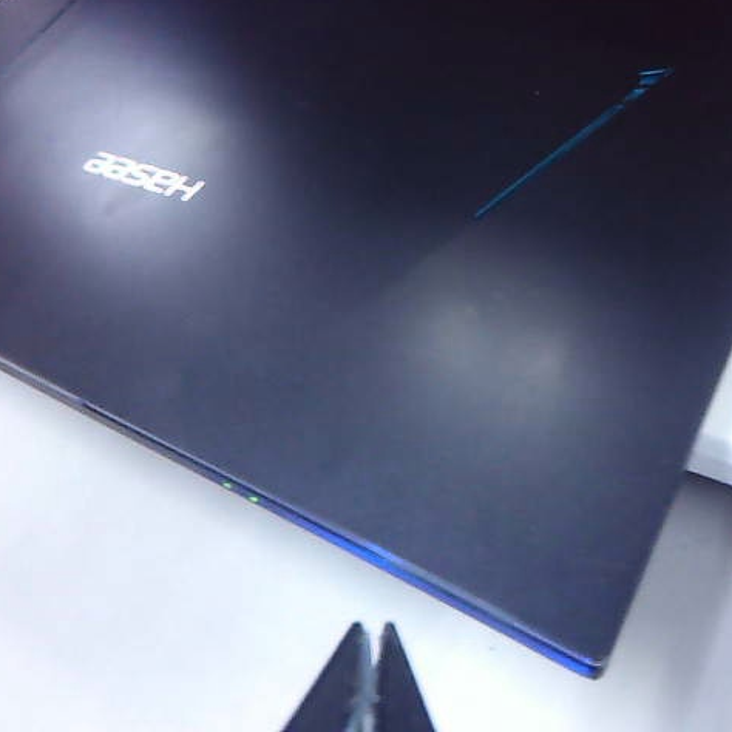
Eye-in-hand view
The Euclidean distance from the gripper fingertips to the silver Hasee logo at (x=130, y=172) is 19 cm.
